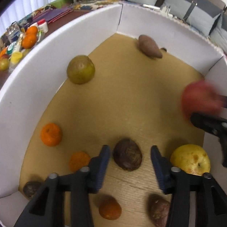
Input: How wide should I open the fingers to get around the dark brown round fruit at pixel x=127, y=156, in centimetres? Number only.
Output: 4.0
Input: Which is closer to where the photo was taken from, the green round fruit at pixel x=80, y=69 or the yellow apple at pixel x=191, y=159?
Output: yellow apple
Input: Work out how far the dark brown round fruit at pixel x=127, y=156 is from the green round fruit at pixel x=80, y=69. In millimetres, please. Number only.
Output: 139
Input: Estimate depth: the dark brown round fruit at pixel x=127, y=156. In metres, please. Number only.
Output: 0.120
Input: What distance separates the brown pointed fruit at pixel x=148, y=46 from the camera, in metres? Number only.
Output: 0.207
